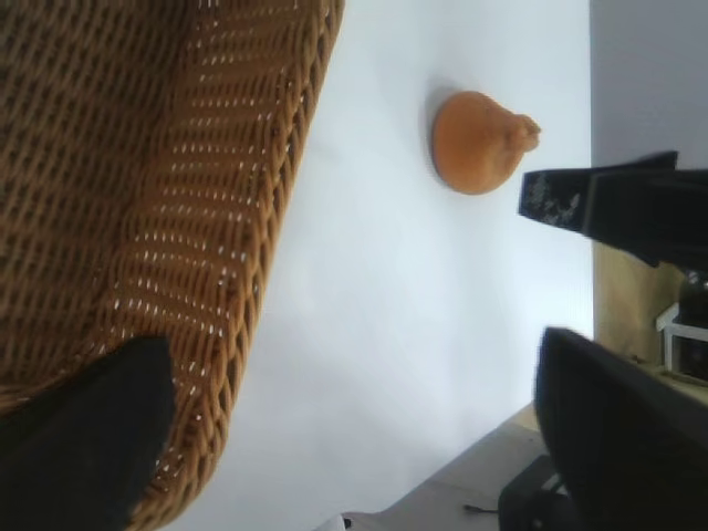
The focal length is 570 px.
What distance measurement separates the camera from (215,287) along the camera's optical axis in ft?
0.790

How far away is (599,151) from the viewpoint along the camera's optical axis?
0.822m

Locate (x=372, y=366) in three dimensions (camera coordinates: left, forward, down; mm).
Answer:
(-9, 447, 91)

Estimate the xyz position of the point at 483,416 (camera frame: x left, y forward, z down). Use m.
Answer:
(-0.125, 0.583, 0.169)

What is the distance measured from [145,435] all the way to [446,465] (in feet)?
1.565

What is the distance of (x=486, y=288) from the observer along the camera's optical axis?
22.23 inches

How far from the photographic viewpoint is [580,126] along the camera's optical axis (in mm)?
691

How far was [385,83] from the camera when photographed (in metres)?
0.432

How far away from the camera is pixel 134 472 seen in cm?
10.4

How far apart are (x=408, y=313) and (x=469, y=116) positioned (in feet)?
0.561

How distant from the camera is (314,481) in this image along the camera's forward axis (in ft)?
1.351

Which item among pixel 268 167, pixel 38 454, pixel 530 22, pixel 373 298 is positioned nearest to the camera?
pixel 38 454

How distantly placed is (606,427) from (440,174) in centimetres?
40.8

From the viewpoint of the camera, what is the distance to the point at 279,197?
0.784ft

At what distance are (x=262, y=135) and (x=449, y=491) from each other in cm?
39.4

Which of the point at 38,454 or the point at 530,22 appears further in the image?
the point at 530,22

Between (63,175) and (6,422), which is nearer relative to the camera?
(6,422)

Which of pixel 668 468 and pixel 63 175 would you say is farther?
pixel 63 175

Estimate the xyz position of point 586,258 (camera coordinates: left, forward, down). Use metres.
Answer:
(-0.292, 0.742, 0.010)

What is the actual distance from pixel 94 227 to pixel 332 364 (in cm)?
20.4

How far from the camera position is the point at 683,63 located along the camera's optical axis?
71.0 cm

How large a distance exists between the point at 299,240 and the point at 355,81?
0.123m

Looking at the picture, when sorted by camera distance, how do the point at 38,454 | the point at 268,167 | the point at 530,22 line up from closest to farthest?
1. the point at 38,454
2. the point at 268,167
3. the point at 530,22
